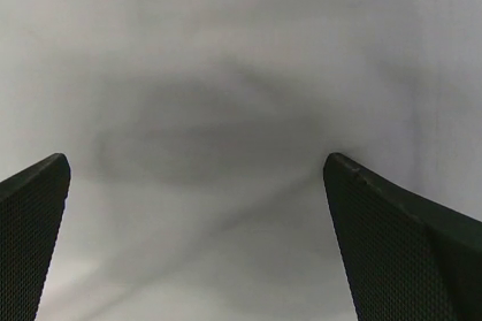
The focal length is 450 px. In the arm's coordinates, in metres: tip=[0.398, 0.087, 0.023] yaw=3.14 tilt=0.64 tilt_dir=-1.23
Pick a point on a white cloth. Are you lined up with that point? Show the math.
White cloth: pixel (196, 9)
Spot straight below the gripper: (206, 150)
Gap right in the picture ~ -0.002 m
Gap up in the picture ~ 0.049 m
Picture right, in the arm's axes = (cos(yaw), sin(yaw)) = (cos(3.14), sin(3.14)) = (-1.000, 0.002)
Picture up, in the arm's axes = (-sin(yaw), cos(yaw)) = (-0.002, -1.000)
Move = gap right * picture right + gap up * picture up = -0.002 * (-1.000, 0.002) + 0.049 * (-0.002, -1.000) = (0.002, -0.049) m
New position = tip + move = (0.398, 0.087) + (0.002, -0.049) = (0.400, 0.038) m
Distance to move = sqrt(0.002**2 + (-0.049)**2) = 0.049 m
Lined up (within 0.02 m)? 0.049 >= 0.02, so no
